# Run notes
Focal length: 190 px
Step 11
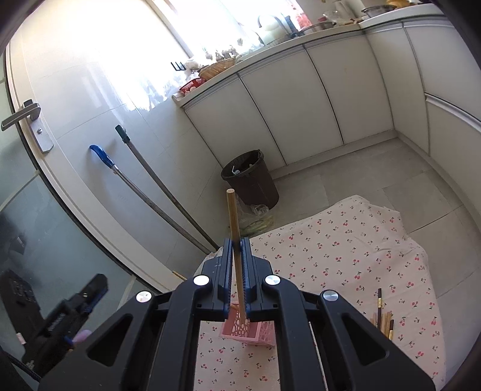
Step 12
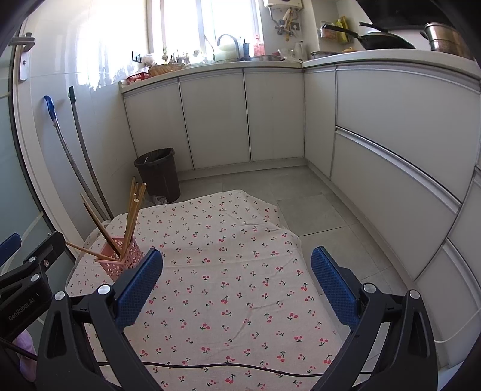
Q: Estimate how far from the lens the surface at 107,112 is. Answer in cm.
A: 78.7
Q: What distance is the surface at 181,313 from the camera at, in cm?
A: 28.3
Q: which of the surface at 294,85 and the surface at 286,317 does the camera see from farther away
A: surface at 294,85
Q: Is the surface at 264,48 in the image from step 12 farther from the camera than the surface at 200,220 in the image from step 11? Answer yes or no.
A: yes
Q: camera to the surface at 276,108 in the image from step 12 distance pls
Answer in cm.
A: 109.5
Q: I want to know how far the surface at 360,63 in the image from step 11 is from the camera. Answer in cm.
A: 63.6
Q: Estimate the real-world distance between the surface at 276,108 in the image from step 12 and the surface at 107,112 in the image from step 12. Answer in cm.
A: 104.9
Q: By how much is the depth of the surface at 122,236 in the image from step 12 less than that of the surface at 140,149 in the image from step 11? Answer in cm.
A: 20.2
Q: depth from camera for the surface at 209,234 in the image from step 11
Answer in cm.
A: 92.4
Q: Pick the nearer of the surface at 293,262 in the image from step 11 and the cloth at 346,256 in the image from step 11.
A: cloth at 346,256 in the image from step 11
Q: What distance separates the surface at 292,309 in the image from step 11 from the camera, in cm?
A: 6.1
